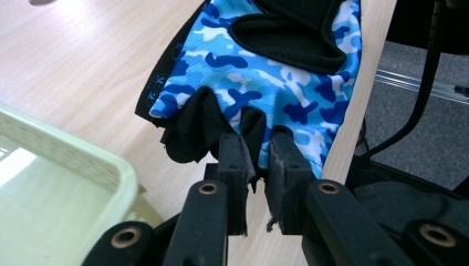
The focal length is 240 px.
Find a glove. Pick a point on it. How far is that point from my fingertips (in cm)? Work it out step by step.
Where the fingertips would meet: pixel (255, 149), depth ≈ 11.4 cm
Glove: pixel (269, 57), depth ≈ 9.7 cm
Forward = object depth - fingertip depth = 9.7 - 11.4 = -1.7 cm
Right of the fingertips ≈ 0.4 cm
Down from the fingertips ≈ -3.8 cm
Total distance = √(forward² + right² + down²) = √((-1.7)² + 0.4² + (-3.8)²) = 4.2 cm
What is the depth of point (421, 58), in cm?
135.8
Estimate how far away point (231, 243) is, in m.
0.18
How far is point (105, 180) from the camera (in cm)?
17.3
